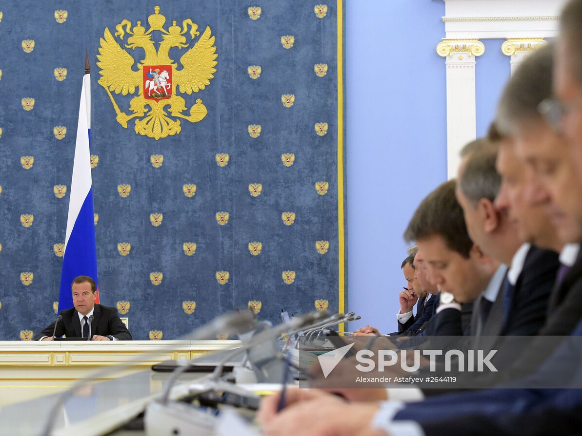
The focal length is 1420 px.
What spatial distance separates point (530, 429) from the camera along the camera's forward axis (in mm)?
2045

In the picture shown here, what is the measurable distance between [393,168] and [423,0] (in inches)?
78.0

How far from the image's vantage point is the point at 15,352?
10392 mm

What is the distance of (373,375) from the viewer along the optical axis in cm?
397

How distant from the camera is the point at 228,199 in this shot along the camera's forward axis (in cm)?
1632

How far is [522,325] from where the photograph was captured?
11.9 feet

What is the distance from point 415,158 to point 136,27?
360 centimetres

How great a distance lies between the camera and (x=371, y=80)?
54.0ft

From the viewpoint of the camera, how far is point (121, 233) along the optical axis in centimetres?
1624

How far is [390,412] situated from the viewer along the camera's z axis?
2.47m

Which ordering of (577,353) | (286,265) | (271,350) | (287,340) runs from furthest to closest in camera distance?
(286,265)
(287,340)
(271,350)
(577,353)

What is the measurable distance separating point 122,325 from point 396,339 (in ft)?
15.1

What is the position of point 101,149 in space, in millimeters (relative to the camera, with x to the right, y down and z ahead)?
(-2188, -788, 16398)

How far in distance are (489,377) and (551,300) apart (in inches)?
11.9

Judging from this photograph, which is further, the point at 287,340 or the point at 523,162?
the point at 287,340

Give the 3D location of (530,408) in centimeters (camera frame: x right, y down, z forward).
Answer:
(41, 33, 244)

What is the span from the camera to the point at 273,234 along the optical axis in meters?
16.2

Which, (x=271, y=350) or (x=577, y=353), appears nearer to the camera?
(x=577, y=353)

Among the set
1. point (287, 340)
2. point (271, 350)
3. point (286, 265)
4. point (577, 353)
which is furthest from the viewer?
point (286, 265)

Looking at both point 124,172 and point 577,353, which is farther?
point 124,172

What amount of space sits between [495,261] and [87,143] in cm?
1015

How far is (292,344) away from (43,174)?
9.10 metres

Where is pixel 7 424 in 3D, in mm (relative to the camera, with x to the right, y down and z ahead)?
(-619, 451, 3102)
